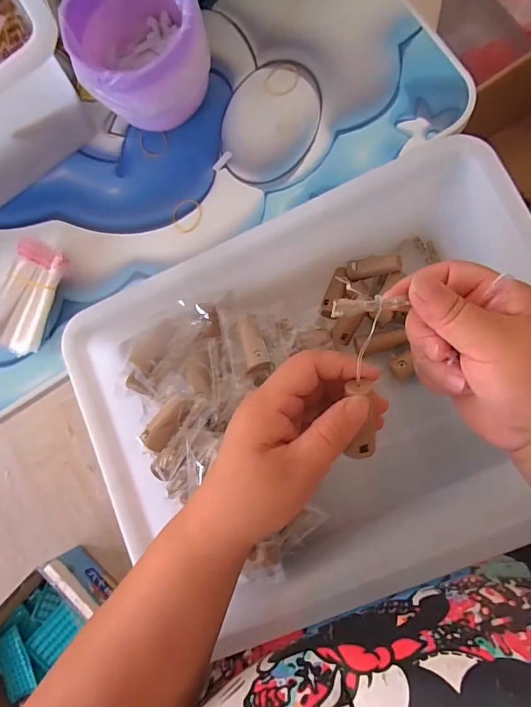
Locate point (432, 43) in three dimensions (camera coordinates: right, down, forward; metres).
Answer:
(0.155, -0.287, 0.399)

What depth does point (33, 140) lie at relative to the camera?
39.5cm

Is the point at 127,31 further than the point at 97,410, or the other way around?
the point at 127,31

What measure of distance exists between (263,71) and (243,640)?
0.50 m

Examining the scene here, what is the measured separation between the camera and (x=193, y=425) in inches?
13.12

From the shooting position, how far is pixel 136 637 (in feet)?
0.74

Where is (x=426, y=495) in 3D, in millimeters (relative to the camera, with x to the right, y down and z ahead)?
(148, 131, 381)

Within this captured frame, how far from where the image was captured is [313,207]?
0.36 m

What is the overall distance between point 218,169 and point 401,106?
17.9cm

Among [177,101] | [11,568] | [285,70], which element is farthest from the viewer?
[11,568]

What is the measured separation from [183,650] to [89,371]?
8.50 inches

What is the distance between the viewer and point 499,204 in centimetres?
31.4

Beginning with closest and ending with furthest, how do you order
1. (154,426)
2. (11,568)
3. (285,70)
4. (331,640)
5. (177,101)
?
(331,640), (154,426), (177,101), (285,70), (11,568)

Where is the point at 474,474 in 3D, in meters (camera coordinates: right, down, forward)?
(0.189, 0.109, 0.373)

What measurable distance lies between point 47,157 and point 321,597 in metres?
0.47

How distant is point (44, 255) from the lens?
0.42 meters

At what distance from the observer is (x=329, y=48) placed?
413mm

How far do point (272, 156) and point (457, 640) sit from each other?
39.9 centimetres

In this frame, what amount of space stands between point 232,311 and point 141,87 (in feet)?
0.63

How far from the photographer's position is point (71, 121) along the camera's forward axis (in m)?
0.41

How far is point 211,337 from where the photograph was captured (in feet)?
1.22

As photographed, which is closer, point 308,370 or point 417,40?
point 308,370
